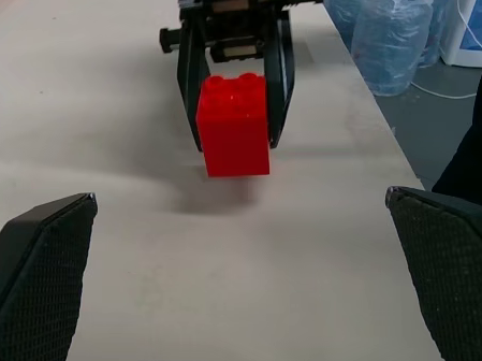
Q: The red cube: how long? In inches, please. A rough figure will do.
A: 2 in
Q: depth of the red cube
In inches, please. A rough figure will do.
A: 7 in
Q: would the red cube be more than 2 in across
A: No
